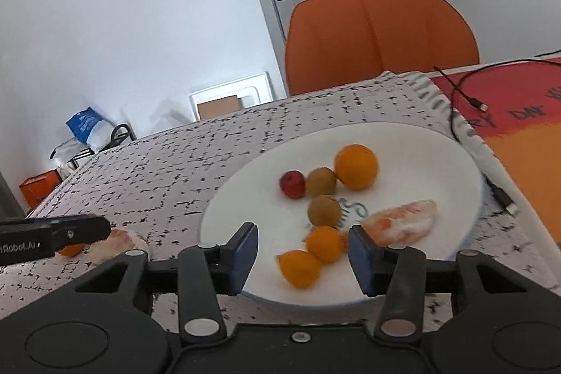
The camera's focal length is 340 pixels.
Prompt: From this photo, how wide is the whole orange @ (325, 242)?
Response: 0.025 m.

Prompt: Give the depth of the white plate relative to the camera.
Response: 0.262 m.

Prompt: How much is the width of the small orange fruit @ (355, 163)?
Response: 0.037 m.

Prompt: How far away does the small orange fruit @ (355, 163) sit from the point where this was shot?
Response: 0.269 m.

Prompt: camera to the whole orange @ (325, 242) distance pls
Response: 0.211 m.

